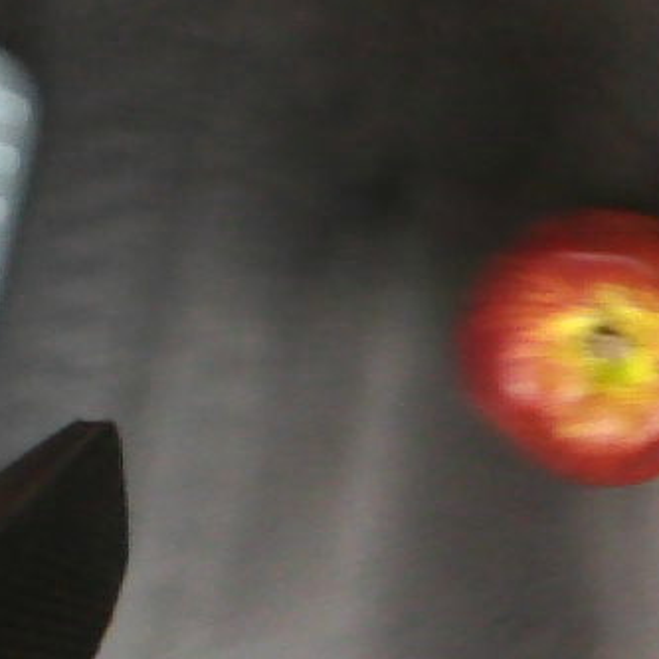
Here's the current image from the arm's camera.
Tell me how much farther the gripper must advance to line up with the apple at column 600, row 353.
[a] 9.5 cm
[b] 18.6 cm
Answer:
a
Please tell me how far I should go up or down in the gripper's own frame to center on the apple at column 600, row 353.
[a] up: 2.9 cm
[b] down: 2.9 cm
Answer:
b
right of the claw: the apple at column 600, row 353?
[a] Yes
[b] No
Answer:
a
